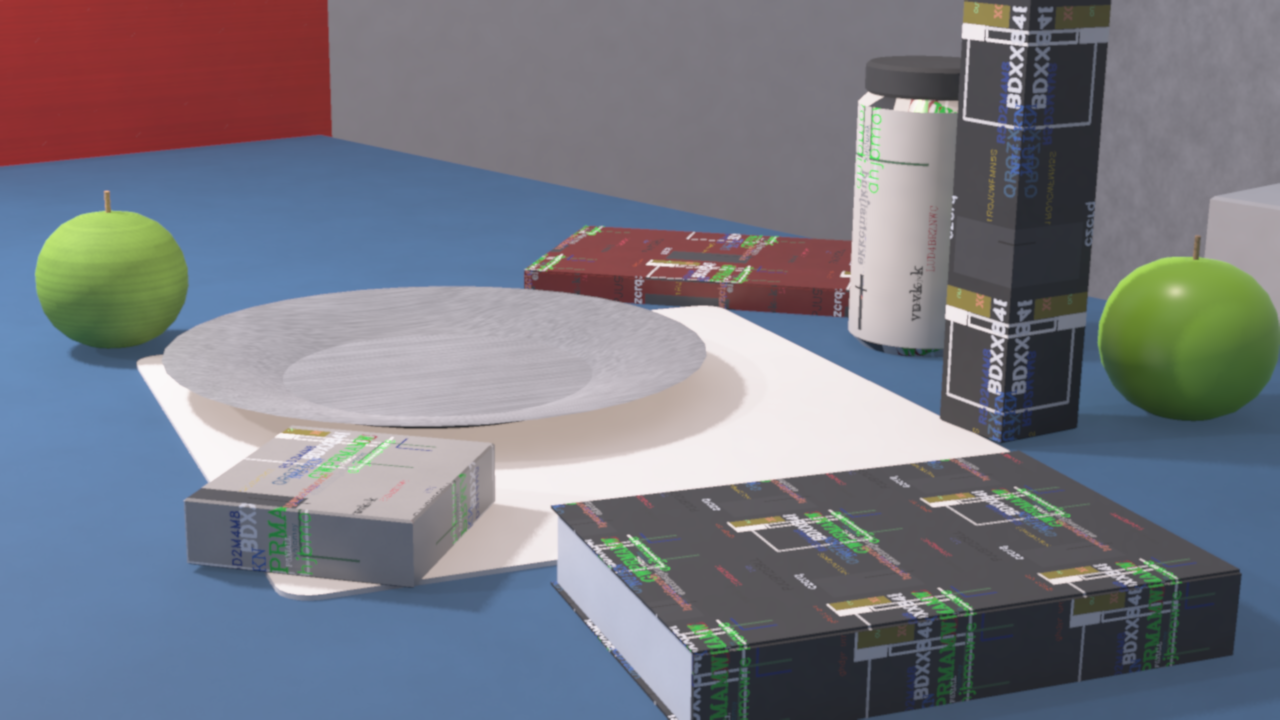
Find the distance between the book @ [885, 589] and the camera. Give it in metres. A rough figure will do. Return JSON. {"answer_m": 0.52}
What's the range from the camera to the jar @ [904, 204]? Give it in metres. A rough figure will do. Return JSON. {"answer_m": 0.85}
Tell me the distance between the camera and the plate @ [434, 356]. Give it in metres. A rough figure will do. Return JSON. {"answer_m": 0.84}
Which one is more distant from the lens: the spot at [986, 360] or the box @ [342, 506]? Return JSON. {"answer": "spot at [986, 360]"}
Does the camera see the spot at [641, 255] at a greater distance than the spot at [127, 98]? Return JSON. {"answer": false}
How far does the spot at [369, 426] lie from the point of view of this shot? Give it in metres. A rough figure will do. Return JSON. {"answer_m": 0.75}
Tell me the distance between the camera and the spot at [727, 261]. Give it in metres. A rough figure will do. Return JSON. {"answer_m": 1.01}
Check whether the distance from the camera to the spot at [936, 373] exceeds 0.44 metres. Return JSON. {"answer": true}
